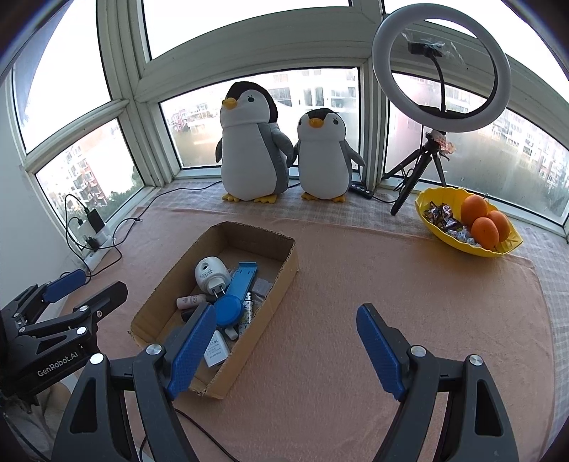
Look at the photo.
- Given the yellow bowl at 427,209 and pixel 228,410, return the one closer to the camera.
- pixel 228,410
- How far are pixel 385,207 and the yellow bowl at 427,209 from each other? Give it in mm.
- 102 mm
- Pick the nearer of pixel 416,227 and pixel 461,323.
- pixel 461,323
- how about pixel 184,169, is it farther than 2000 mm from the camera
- no
